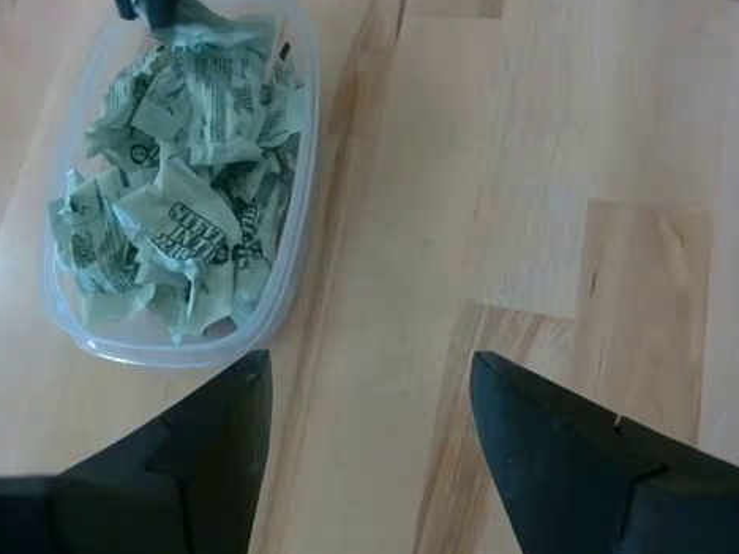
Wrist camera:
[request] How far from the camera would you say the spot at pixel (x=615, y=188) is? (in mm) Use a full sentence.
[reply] The camera is separated from the spot at pixel (x=615, y=188) by 206 millimetres.
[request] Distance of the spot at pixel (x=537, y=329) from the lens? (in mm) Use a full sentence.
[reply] In camera coordinates, the spot at pixel (x=537, y=329) has a depth of 196 millimetres.
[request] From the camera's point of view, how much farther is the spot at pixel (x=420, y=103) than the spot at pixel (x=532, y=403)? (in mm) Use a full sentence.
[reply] The range offset of the spot at pixel (x=420, y=103) beyond the spot at pixel (x=532, y=403) is 142 millimetres.
